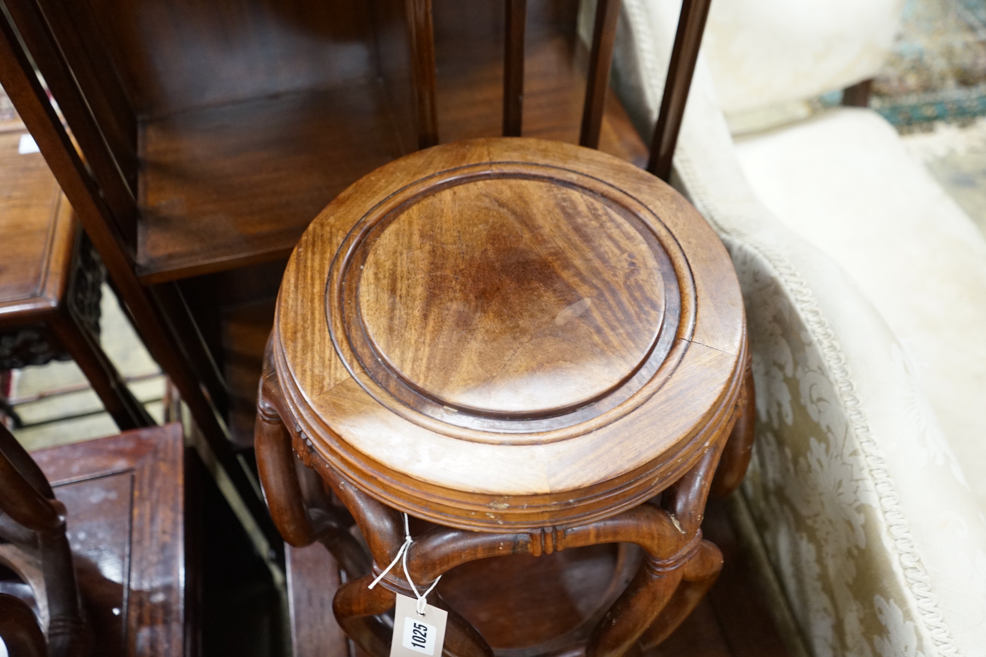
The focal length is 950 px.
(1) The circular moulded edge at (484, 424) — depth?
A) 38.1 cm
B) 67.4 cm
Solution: B) 67.4 cm
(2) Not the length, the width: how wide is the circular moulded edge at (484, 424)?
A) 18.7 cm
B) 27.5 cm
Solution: B) 27.5 cm
